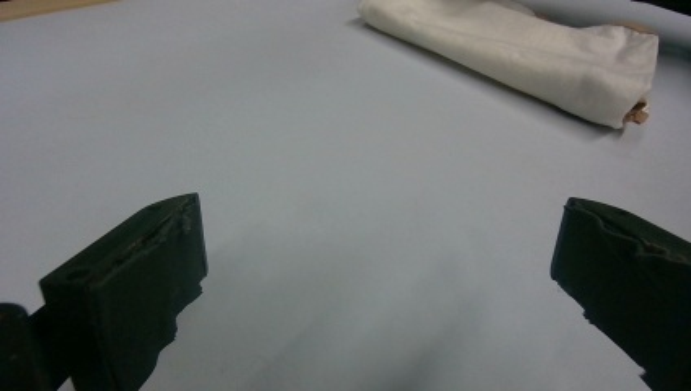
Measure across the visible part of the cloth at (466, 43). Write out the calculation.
True size ≈ 21.1 cm
Opposite edges: (364, 20), (651, 85)
Size in the image = √((651 − 364)² + (85 − 20)²) = 294 px
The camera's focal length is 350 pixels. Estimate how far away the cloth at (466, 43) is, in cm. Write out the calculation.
Depth = focal length × true size ÷ size in the image = 350 × 21.1 ÷ 294 = 25.1 cm
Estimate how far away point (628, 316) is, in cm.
6.9
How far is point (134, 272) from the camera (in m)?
0.062
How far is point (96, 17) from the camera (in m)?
0.276
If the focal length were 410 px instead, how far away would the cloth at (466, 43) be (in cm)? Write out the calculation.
Depth = focal length × true size ÷ size in the image = 410 × 21.1 ÷ 294 = 29.4 cm
